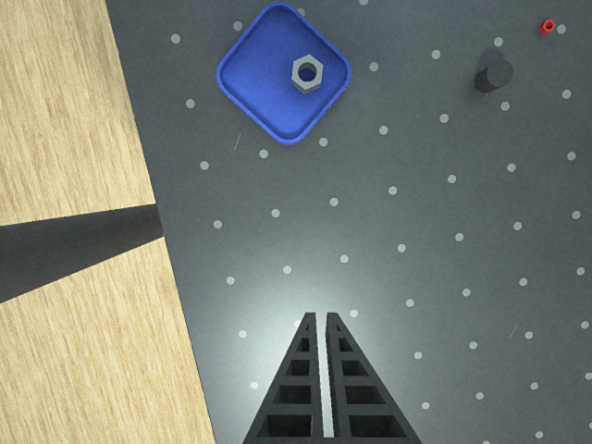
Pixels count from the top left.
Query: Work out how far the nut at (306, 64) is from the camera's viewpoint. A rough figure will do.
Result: Close to 0.27 m.
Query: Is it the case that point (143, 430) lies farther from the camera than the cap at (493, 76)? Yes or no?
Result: yes
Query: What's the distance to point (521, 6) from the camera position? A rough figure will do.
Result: It's roughly 0.28 m from the lens.
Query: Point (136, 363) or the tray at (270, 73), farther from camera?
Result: That's point (136, 363).
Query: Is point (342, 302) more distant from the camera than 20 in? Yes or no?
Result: no
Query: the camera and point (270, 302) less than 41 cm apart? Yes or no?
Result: yes
